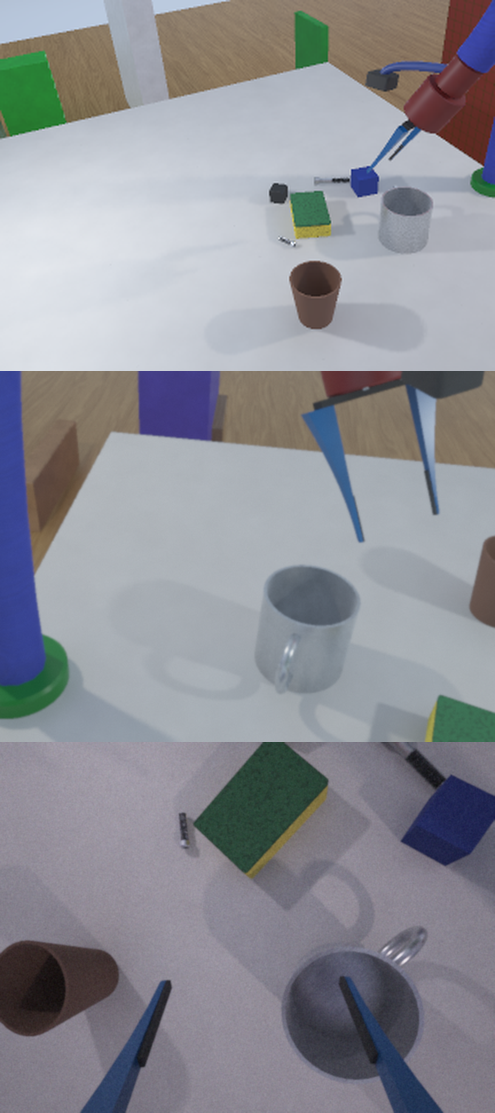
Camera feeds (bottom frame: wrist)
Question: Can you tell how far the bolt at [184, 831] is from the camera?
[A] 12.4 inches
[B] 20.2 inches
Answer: [A] 12.4 inches

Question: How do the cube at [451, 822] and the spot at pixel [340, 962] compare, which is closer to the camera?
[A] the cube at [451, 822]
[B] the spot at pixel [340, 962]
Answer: [A] the cube at [451, 822]

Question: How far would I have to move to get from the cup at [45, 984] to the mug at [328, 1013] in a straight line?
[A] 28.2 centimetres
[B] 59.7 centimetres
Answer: [A] 28.2 centimetres

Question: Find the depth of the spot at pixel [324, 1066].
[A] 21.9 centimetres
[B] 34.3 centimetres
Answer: [A] 21.9 centimetres

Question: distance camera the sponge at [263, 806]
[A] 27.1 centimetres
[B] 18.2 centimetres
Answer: [A] 27.1 centimetres

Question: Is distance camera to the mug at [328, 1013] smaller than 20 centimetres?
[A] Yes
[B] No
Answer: [B] No

